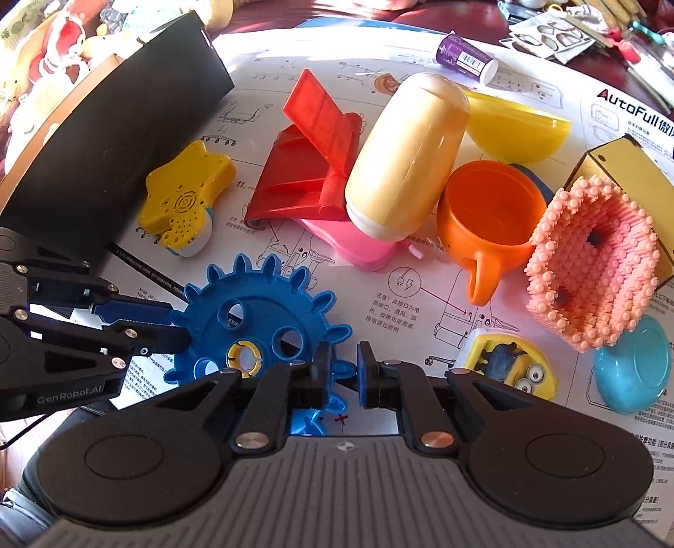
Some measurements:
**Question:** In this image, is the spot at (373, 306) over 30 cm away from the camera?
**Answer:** No.

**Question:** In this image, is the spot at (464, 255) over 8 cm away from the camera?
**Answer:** Yes.

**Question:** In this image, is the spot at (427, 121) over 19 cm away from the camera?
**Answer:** No.

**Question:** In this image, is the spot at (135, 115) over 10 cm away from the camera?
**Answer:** Yes.

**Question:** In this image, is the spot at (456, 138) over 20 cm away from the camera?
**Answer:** No.

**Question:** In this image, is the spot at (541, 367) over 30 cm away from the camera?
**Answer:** No.

